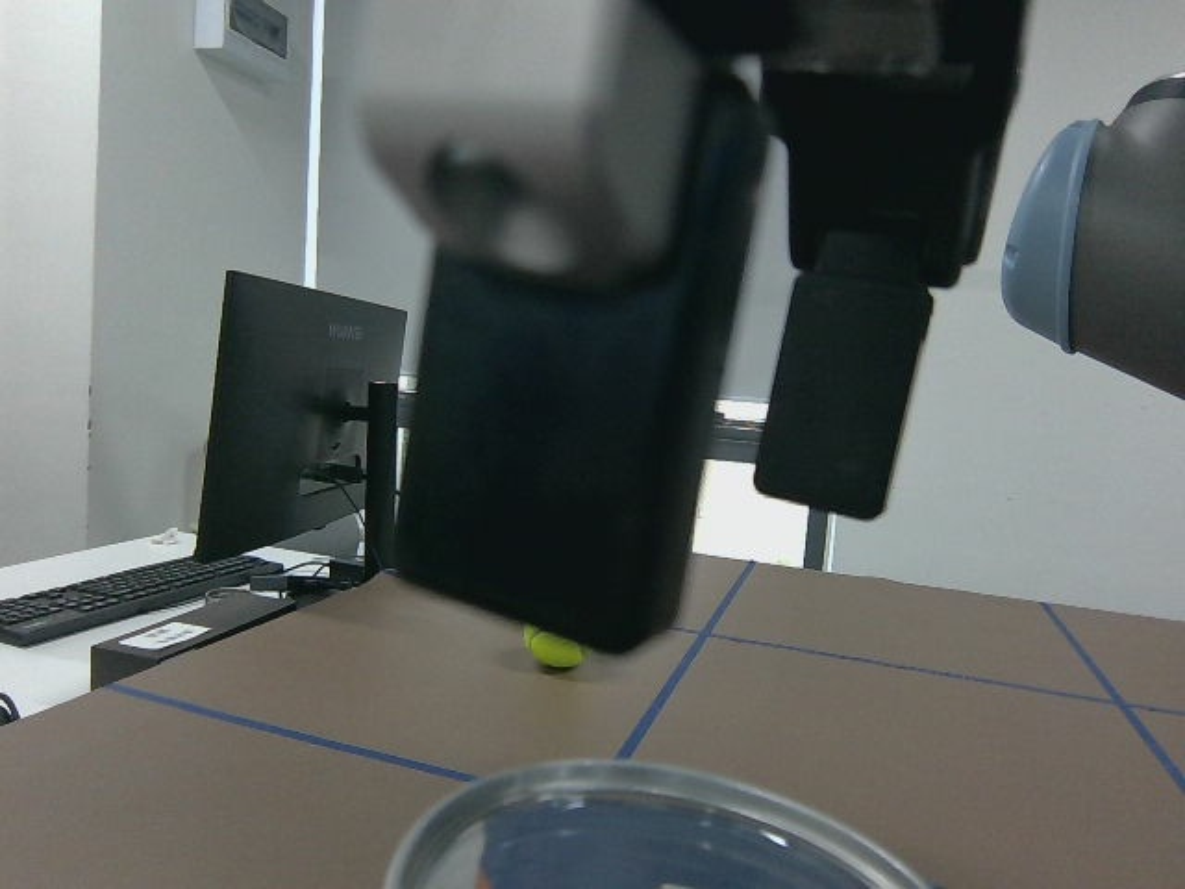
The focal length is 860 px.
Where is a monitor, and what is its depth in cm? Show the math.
Position in the image: (306, 375)
Edge pixels: (294, 533), (321, 292)
Apparent size = sqrt((321 - 294)^2 + (533 - 292)^2) = 243 px
Actual size: about 30.9 cm
Depth = focal length * actual size / apparent size = 860 * 30.9 / 243 = 109.4 cm
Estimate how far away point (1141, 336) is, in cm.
25.1
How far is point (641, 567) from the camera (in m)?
0.078
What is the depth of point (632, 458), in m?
0.078
